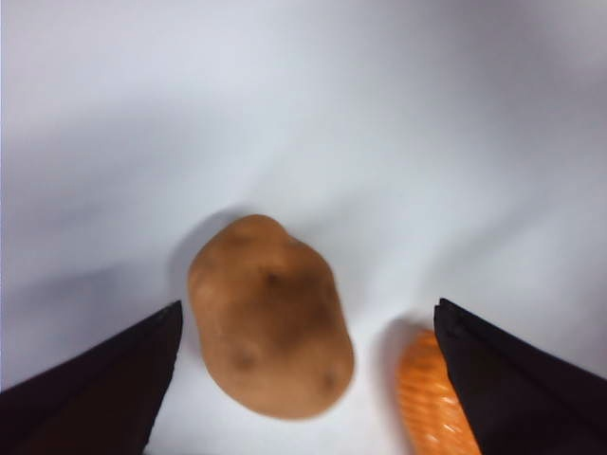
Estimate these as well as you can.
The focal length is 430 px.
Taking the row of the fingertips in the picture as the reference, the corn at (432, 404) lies below it.
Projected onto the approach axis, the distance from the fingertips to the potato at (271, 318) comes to 1.1 in.
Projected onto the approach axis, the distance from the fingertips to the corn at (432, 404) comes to 1.5 in.
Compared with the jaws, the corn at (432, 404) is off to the right.
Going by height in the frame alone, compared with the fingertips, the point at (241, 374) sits lower.
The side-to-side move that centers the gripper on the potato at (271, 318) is 0.6 in left.
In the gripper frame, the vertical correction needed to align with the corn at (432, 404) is 2.8 in down.
